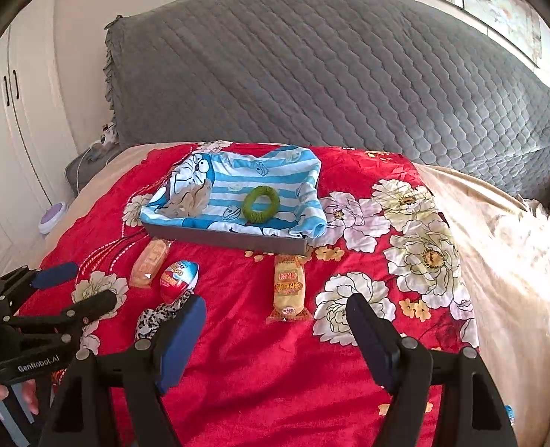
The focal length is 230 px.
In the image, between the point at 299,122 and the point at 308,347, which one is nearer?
the point at 308,347

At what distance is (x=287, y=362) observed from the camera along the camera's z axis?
0.728 feet

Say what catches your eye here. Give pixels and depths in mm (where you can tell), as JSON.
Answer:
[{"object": "cream sheet", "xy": [514, 259]}, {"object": "quilted grey headboard cover", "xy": [317, 73], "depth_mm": 554}]

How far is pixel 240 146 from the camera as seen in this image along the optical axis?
63.1 centimetres

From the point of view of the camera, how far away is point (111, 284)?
31.2 centimetres

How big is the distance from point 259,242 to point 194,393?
8.99 inches

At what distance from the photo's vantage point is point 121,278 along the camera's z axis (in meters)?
0.325

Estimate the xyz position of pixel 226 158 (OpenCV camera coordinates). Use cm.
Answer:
(-11.3, -15.1, 50.9)

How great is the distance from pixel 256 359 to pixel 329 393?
0.088 meters

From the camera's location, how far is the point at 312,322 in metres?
0.256

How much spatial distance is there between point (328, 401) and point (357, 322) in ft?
0.526

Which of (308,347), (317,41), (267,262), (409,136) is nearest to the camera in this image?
(308,347)

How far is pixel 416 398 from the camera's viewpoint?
4.2cm

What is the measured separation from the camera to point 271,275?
1.030ft

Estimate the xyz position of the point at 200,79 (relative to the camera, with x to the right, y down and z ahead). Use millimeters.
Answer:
(-242, -472, 607)

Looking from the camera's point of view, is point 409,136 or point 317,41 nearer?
point 317,41

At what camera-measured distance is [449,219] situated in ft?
1.298
